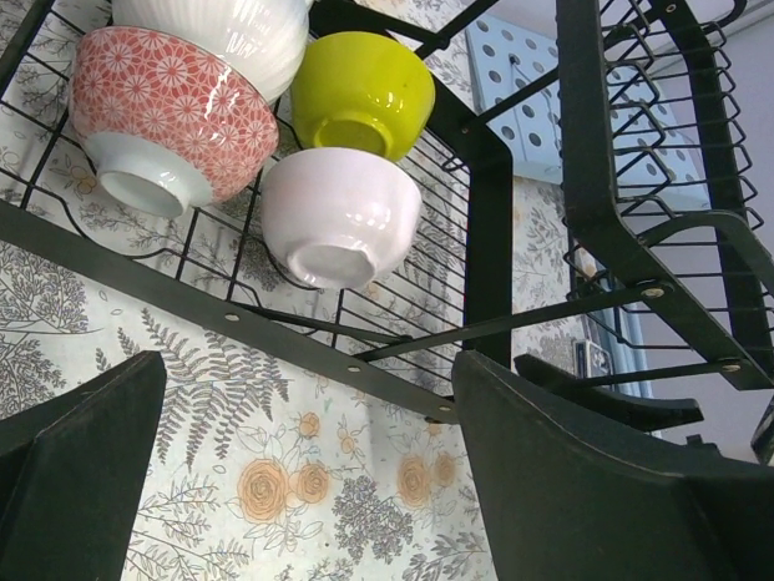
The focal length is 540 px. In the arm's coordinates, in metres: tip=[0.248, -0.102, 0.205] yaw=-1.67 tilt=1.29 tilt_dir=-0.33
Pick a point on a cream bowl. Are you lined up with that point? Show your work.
Cream bowl: pixel (340, 197)
Where the gripper would land if it went straight down: (88, 413)
Gap right in the image ≈ 0.096 m
Gap up in the image ≈ 0.124 m
Image right, in the arm's axes = (cos(yaw), sin(yaw)) = (cos(-1.67), sin(-1.67)) = (-0.099, -0.995)
Image up, in the arm's axes = (-sin(yaw), cos(yaw)) = (0.995, -0.099)
Move = gap right * image right + gap up * image up = 0.096 * (-0.099, -0.995) + 0.124 * (0.995, -0.099) = (0.114, -0.108) m
Target = tip + move = (0.248, -0.102) + (0.114, -0.108) = (0.362, -0.210) m
Distance to move = sqrt(0.114^2 + (-0.108)^2) = 0.157 m
Lined up (within 0.02 m)? 0.157 >= 0.02, so no
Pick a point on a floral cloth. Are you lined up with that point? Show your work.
Floral cloth: pixel (307, 486)
Where the gripper would land if it went straight down: (88, 413)
Gap right in the image ≈ 0.154 m
Gap up in the image ≈ -0.039 m
Image right, in the arm's axes = (cos(yaw), sin(yaw)) = (cos(-1.67), sin(-1.67)) = (-0.099, -0.995)
Image up, in the arm's axes = (-sin(yaw), cos(yaw)) = (0.995, -0.099)
Move = gap right * image right + gap up * image up = 0.154 * (-0.099, -0.995) + (-0.039) * (0.995, -0.099) = (-0.054, -0.149) m
Target = tip + move = (0.248, -0.102) + (-0.054, -0.149) = (0.194, -0.251) m
Distance to move = sqrt((-0.054)^2 + (-0.149)^2) = 0.158 m
Lined up (within 0.02 m)? 0.158 >= 0.02, so no
